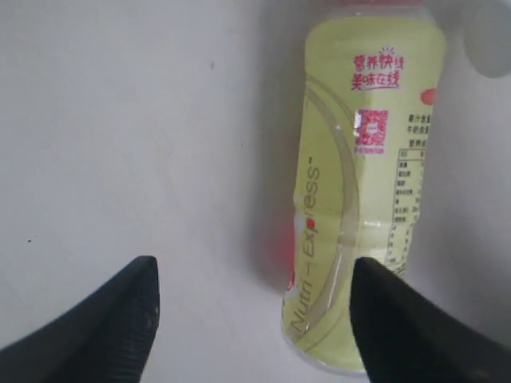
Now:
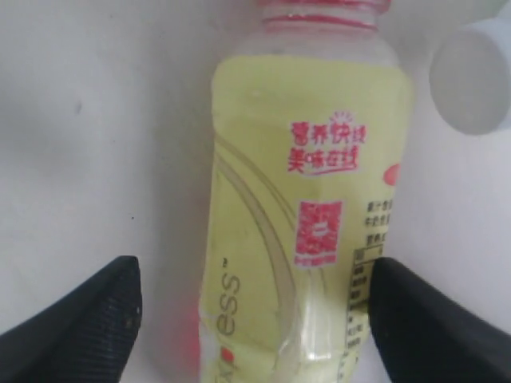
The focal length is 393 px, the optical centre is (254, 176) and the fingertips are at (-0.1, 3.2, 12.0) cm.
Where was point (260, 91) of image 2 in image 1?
[333, 38]
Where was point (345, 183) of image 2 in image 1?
[390, 97]
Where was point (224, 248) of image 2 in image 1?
[309, 150]
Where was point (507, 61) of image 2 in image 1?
out of view
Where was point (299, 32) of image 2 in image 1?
[363, 3]
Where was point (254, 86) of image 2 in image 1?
[329, 36]
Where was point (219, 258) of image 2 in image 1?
[306, 157]
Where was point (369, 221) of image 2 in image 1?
[410, 129]
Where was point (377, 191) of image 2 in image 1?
[416, 106]
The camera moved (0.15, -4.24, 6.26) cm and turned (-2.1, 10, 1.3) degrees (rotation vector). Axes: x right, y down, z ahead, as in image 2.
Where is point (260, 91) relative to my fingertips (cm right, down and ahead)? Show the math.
Match in image 1: (333, 38)
Lens distortion: small
Without the rotation = (333, 38) rotated by (2.1, -10, -1.3) degrees = (261, 23)
Shift in y = 23 − 91 = -68 px
Pixels from centre = 23 − 176 = -153 px
Depth = (focal length × move down − pixels from centre × move ahead) / shift = (393 × (-4.24) − (-153) × 6.26) / (-68) = (-1666.32 − (-957.78)) / (-68) = -708.54 / (-68) = 10.4 cm
Right of the camera = (x − centre x) × depth / focal length = (260 − 254) × 10.4 / 393 = 0.2 cm
Down from the camera = (y − centre y) × depth / focal length = (91 − 176) × 10.4 / 393 = -2.2 cm
Offset = (right, down, depth) − fingertips = (0.2, -2.2, 10.4) − (-0.1, 3.2, 12.0) = (0.3, -5.4, -1.6) cm
Would the fingertips close on that exact spot? no
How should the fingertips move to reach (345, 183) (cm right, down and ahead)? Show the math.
Match in image 1: (390, 97)
Lens distortion: small
Without the rotation = (390, 97) rotated by (2.1, -10, -1.3) degrees = (316, 83)
Shift in y = 83 − 183 = -100 px
Pixels from centre = 83 − 176 = -93 px
Depth = (focal length × move down − pixels from centre × move ahead) / shift = (393 × (-4.24) − (-93) × 6.26) / (-100) = (-1666.32 − (-582.18)) / (-100) = -1084.14 / (-100) = 10.8 cm
Right of the camera = (x − centre x) × depth / focal length = (345 − 254) × 10.8 / 393 = 2.5 cm
Down from the camera = (y − centre y) × depth / focal length = (183 − 176) × 10.8 / 393 = 0.2 cm
Offset = (right, down, depth) − fingertips = (2.5, 0.2, 10.8) − (-0.1, 3.2, 12.0) = (2.6, -3.0, -1.2) cm
Would the fingertips close on that exact spot? no
